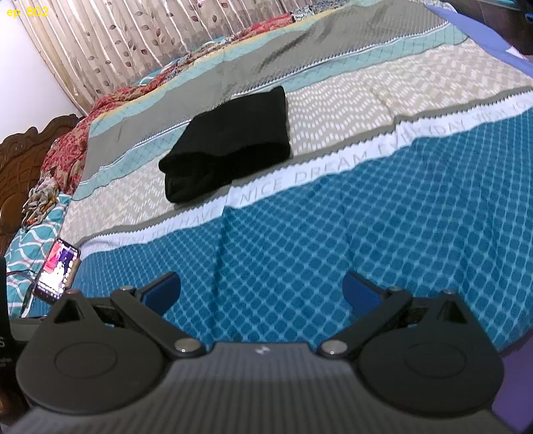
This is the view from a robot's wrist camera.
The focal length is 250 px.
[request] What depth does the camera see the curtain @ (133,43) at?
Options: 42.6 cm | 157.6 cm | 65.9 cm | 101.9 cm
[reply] 101.9 cm
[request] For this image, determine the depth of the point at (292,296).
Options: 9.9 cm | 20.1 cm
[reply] 20.1 cm
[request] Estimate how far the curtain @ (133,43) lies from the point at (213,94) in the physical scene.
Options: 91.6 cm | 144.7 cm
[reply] 91.6 cm
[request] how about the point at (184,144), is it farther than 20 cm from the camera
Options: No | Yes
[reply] Yes
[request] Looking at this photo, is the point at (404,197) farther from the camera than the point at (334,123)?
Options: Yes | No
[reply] No
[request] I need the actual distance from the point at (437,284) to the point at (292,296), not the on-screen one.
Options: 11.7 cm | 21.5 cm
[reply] 11.7 cm
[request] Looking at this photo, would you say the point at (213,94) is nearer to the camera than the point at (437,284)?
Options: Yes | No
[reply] No
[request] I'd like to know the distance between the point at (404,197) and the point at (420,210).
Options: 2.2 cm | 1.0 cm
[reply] 2.2 cm
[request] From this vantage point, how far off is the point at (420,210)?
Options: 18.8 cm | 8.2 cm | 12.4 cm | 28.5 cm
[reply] 18.8 cm
